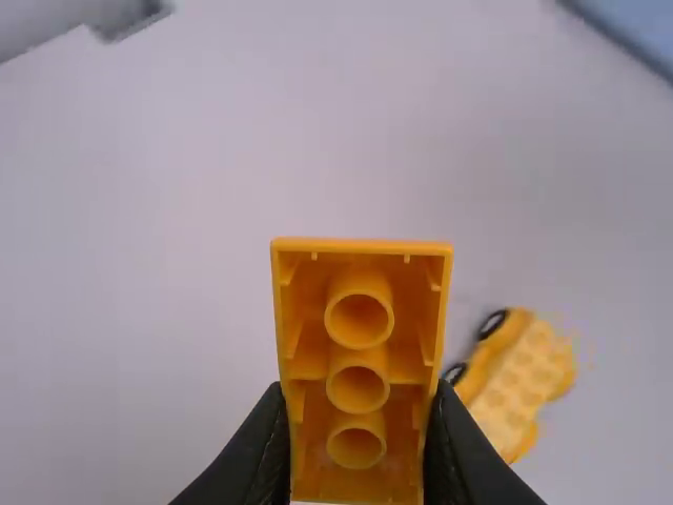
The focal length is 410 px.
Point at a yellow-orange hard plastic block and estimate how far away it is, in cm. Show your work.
Pixel: (361, 304)
Endpoints: (279, 369), (437, 373)
Size in the image = sqrt((437 - 279)^2 + (373 - 369)^2) = 158 px
Actual size: about 3.3 cm
Distance = focal length * actual size / size in the image = 410 * 3.3 / 158 = 8.6 cm
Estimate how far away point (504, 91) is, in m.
0.381
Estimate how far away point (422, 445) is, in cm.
8.6
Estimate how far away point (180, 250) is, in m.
0.270
